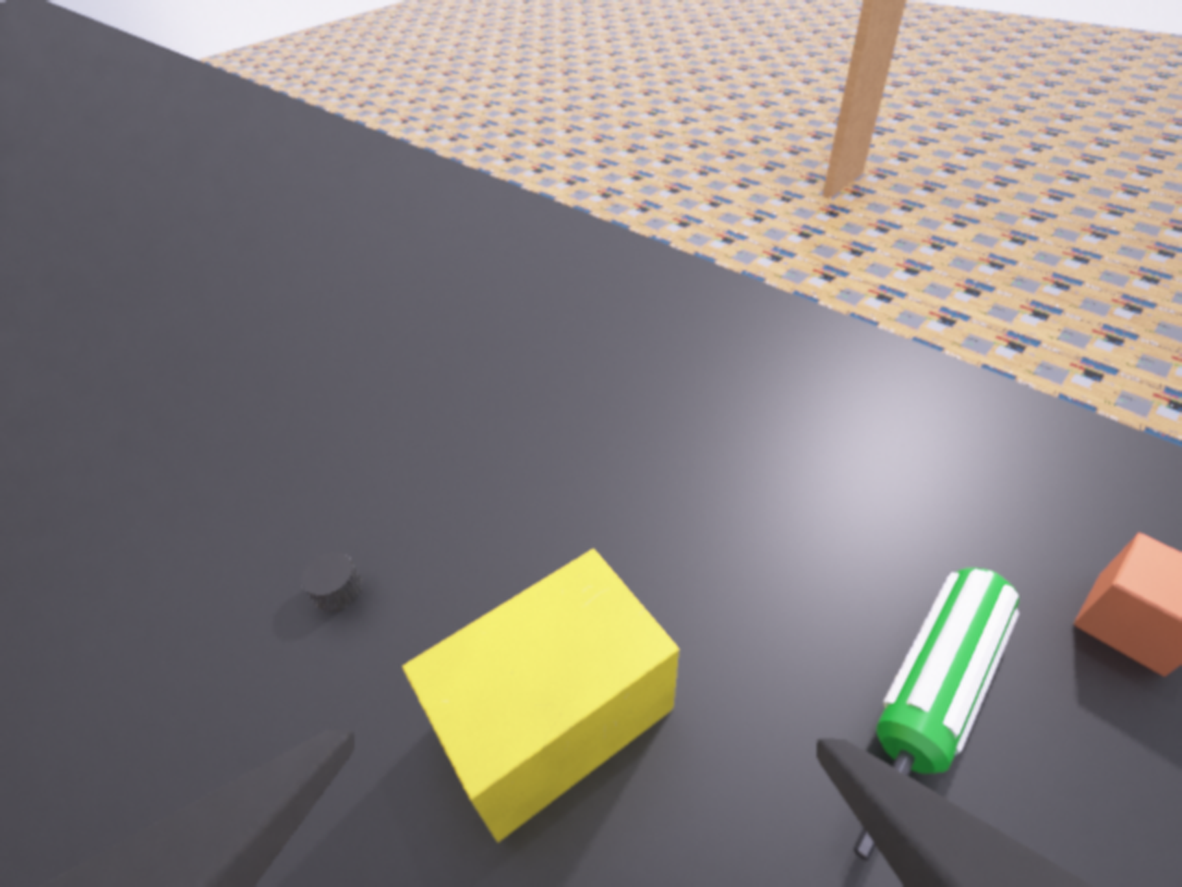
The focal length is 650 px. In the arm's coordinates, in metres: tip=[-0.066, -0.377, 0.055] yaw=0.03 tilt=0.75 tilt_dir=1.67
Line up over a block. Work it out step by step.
Block: pixel (545, 690)
Going straight down, the gripper lands at: (605, 863)
Gap right in the picture ≈ -0.015 m
Gap up in the picture ≈ 0.032 m
Picture right, in the arm's axes = (cos(yaw), sin(yaw)) = (cos(0.03), sin(0.03)) = (1.000, 0.030)
Picture up, in the arm's axes = (-sin(yaw), cos(yaw)) = (-0.030, 1.000)
Move = gap right × picture right + gap up × picture up = -0.015 × (1.000, 0.030) + 0.032 × (-0.030, 1.000) = (-0.016, 0.032) m
Target = tip + move = (-0.066, -0.377) + (-0.016, 0.032) = (-0.082, -0.345) m
Length of the move = √((-0.016)² + 0.032²) = 0.036 m
Lined up already (within 0.02 m)? 0.036 ≥ 0.02, so no
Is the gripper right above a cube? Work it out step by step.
Cube: pixel (1140, 605)
Going straight down, the gripper lands at: (605, 863)
Gap right in the picture ≈ 0.168 m
Gap up in the picture ≈ 0.065 m
Picture right, in the arm's axes = (cos(yaw), sin(yaw)) = (cos(0.03), sin(0.03)) = (1.000, 0.030)
Picture up, in the arm's axes = (-sin(yaw), cos(yaw)) = (-0.030, 1.000)
Move = gap right × picture right + gap up × picture up = 0.168 × (1.000, 0.030) + 0.065 × (-0.030, 1.000) = (0.166, 0.070) m
Target = tip + move = (-0.066, -0.377) + (0.166, 0.070) = (0.100, -0.307) m
Length of the move = √(0.166² + 0.070²) = 0.180 m
Lined up (within 0.02 m)? 0.180 ≥ 0.02, so no
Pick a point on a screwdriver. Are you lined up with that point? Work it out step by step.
Screwdriver: pixel (946, 675)
Going straight down, the gripper lands at: (605, 863)
Gap right in the picture ≈ 0.103 m
Gap up in the picture ≈ 0.044 m
Picture right, in the arm's axes = (cos(yaw), sin(yaw)) = (cos(0.03), sin(0.03)) = (1.000, 0.030)
Picture up, in the arm's axes = (-sin(yaw), cos(yaw)) = (-0.030, 1.000)
Move = gap right × picture right + gap up × picture up = 0.103 × (1.000, 0.030) + 0.044 × (-0.030, 1.000) = (0.102, 0.047) m
Target = tip + move = (-0.066, -0.377) + (0.102, 0.047) = (0.036, -0.330) m
Length of the move = √(0.102² + 0.047²) = 0.112 m
Lined up (within 0.02 m)? 0.112 ≥ 0.02, so no
